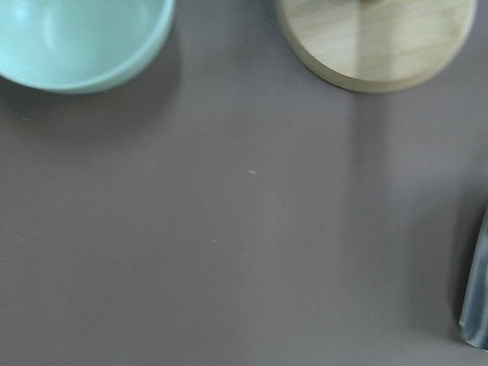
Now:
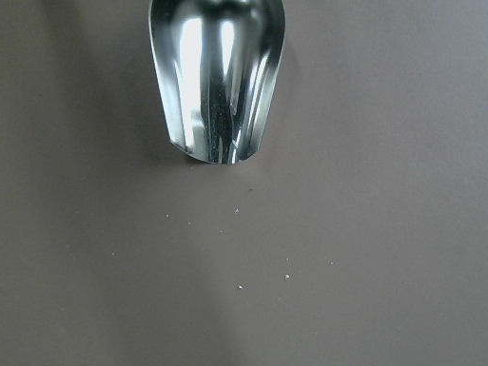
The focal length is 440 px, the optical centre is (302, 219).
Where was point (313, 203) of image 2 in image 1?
out of view
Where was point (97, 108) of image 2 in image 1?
[375, 253]
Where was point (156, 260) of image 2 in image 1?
out of view
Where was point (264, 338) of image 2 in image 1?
out of view
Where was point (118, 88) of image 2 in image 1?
[403, 240]
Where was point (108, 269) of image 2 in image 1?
out of view
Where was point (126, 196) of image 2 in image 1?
[375, 353]
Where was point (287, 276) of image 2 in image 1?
out of view
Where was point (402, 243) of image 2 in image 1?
out of view
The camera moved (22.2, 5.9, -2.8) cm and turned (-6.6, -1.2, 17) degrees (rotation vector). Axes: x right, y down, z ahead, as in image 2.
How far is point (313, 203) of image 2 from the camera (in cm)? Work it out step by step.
Match in image 1: out of view, so can't triangulate
Depth ≈ 35.7 cm
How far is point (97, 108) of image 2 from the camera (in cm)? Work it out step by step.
Match in image 1: (375, 253)
Lens distortion: small
Corrected for the turn = (375, 253) rotated by (6.6, 1.2, -17) degrees = (384, 179)
Shift in x = 384 − 97 = 287 px
Pixels from centre = 384 − 302 = 82 px
Depth = (focal length × move right − pixels from centre × move ahead) ÷ shift = (440 × 22.2 − 82 × (-2.8)) ÷ 287 = (9768 − (-229.6)) ÷ 287 = 9997.6 ÷ 287 = 34.8 cm
